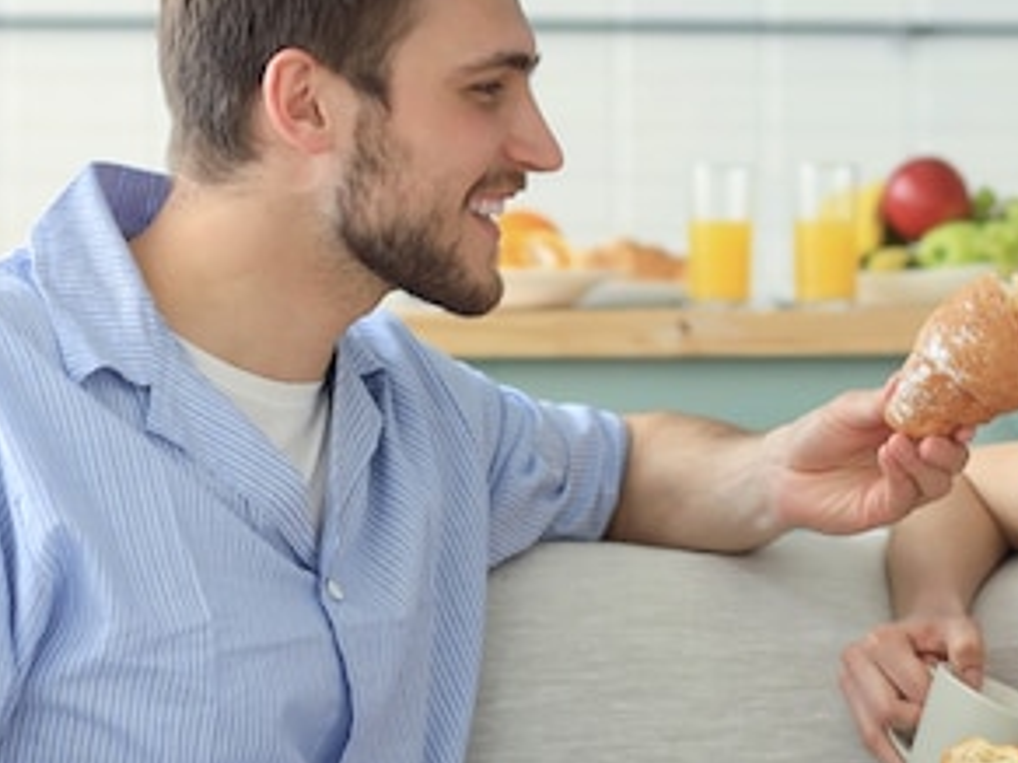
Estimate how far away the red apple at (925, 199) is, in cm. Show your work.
Opposite edges: (879, 216), (964, 178)
Real size ≈ 15.8 cm
Size in pixels = √((964 − 879)² + (216 − 178)²) = 93 px
Focal length ≈ 2750 px
Depth = focal length × real size / size in pixels = 2750 × 15.8 / 93 = 467.2 cm
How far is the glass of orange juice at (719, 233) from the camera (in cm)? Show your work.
Opposite edges: (719, 164), (719, 304)
Real size ≈ 22.4 cm
Size in pixels = 304 − 164 = 140 px
Depth = focal length × real size / size in pixels = 2750 × 22.4 / 140 = 440.0 cm
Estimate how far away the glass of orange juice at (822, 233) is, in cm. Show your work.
Opposite edges: (827, 162), (827, 303)
Real size ≈ 22.7 cm
Size in pixels = 303 − 162 = 141 px
Depth = focal length × real size / size in pixels = 2750 × 22.7 / 141 = 442.7 cm
